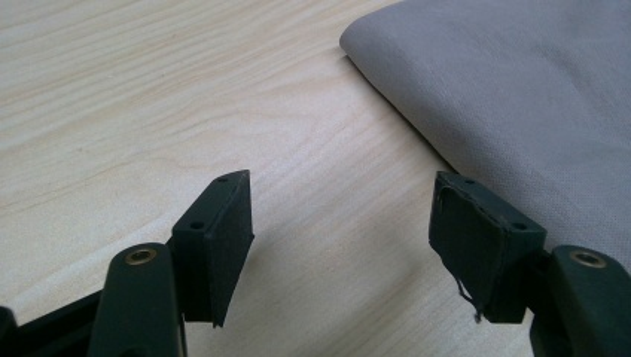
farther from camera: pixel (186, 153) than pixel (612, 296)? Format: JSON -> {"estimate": true}
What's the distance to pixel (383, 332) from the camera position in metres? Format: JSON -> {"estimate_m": 0.100}
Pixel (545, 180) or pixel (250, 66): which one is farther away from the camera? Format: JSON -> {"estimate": "pixel (250, 66)"}
